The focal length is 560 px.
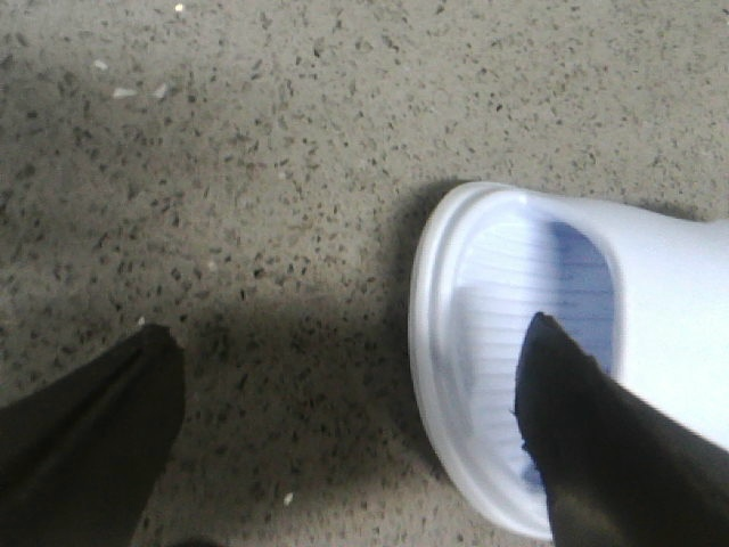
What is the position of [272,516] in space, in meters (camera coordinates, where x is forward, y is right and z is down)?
(0.139, -0.023, 0.067)

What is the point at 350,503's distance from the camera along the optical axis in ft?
0.487

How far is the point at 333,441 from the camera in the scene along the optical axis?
148mm

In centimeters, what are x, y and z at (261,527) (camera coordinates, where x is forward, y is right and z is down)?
(13.8, -2.6, 6.8)

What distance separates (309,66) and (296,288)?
6.2cm

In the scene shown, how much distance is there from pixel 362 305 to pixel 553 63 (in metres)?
0.111

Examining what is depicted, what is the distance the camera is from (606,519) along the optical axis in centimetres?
8.2

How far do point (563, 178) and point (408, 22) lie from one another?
7.4cm

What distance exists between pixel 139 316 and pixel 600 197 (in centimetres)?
15.6

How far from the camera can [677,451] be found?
71 millimetres

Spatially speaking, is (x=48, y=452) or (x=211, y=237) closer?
(x=48, y=452)

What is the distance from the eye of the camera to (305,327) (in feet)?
0.485

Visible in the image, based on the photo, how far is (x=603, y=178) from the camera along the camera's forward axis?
0.200m

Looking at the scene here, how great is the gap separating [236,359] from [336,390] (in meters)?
0.029

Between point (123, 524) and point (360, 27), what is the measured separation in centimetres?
13.7

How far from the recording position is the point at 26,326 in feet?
0.397

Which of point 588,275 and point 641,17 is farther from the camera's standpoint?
point 641,17

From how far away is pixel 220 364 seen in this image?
5.42 inches

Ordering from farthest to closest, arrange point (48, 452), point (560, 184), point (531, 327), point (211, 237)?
point (560, 184), point (211, 237), point (531, 327), point (48, 452)

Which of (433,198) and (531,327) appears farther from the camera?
(433,198)

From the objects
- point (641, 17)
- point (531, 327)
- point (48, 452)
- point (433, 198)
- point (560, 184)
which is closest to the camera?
point (48, 452)

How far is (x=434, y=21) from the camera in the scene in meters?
0.175

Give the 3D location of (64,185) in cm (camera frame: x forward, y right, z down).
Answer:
(12.7, -6.8, -1.4)
